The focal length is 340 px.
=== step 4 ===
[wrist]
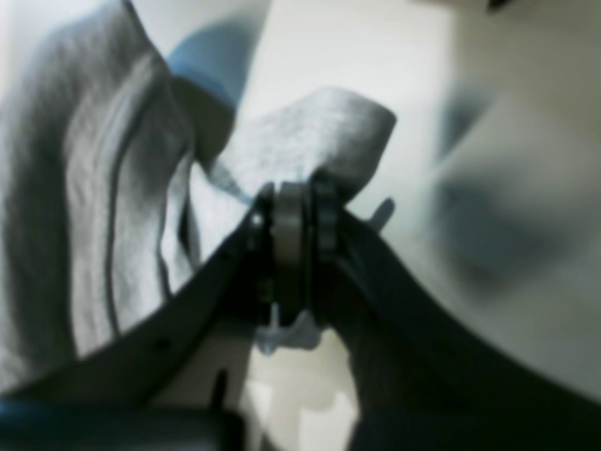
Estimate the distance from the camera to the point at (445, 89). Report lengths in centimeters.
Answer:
15.3 centimetres
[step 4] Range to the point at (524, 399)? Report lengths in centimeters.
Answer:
4.8 centimetres
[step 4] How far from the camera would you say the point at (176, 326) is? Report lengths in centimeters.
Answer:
6.3 centimetres
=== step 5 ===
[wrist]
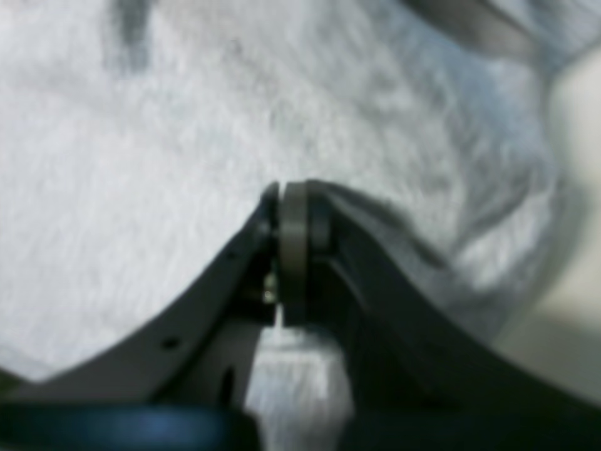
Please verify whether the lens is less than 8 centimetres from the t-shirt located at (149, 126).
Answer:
nope
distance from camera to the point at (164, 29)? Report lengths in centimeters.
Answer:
13.2 centimetres
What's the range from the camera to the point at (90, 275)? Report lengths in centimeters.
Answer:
16.2 centimetres
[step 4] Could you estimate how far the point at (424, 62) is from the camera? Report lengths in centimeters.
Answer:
15.7 centimetres
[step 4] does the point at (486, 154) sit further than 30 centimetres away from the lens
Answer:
nope
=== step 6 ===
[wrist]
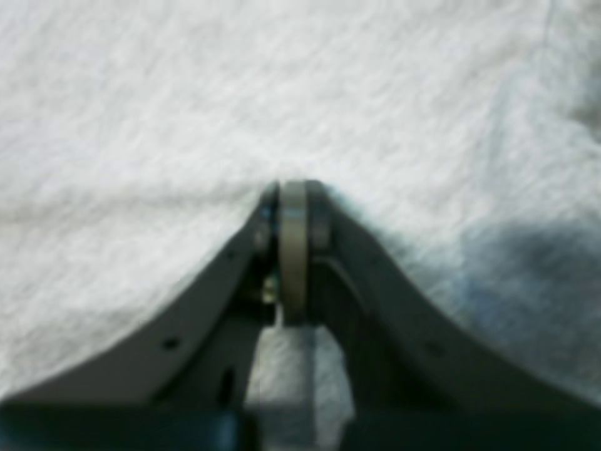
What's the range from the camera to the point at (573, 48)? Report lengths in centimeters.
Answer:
13.3 centimetres
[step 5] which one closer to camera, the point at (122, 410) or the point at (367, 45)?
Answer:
the point at (122, 410)
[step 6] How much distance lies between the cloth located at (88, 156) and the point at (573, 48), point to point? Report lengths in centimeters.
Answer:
19.5 centimetres
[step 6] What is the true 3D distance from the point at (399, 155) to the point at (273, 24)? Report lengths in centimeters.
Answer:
7.1 centimetres
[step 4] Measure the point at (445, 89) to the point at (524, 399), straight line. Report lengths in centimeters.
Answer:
14.0 centimetres
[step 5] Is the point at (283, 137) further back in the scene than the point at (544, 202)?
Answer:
yep
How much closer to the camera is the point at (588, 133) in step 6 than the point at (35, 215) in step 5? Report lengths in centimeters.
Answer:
4.1 centimetres
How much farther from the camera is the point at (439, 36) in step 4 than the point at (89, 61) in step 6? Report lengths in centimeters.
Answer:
2.5 centimetres
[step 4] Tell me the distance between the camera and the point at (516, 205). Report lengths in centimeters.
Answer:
13.9 centimetres
